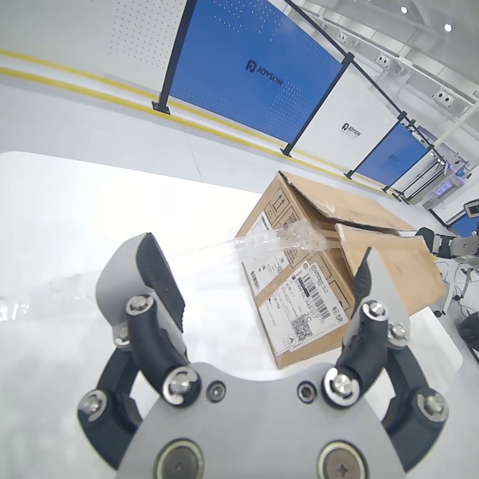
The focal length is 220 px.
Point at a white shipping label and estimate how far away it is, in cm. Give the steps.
Location: (304, 308)
Opposite edges: (283, 283), (313, 339)
Size in pixels = √((313 − 283)² + (339 − 283)²) = 64 px
True size ≈ 7.8 cm
Distance = focal length × true size ÷ size in pixels = 220 × 7.8 ÷ 64 = 26.8 cm
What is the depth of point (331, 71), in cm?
203.7
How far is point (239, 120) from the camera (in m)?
2.190
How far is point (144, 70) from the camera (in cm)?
161.3
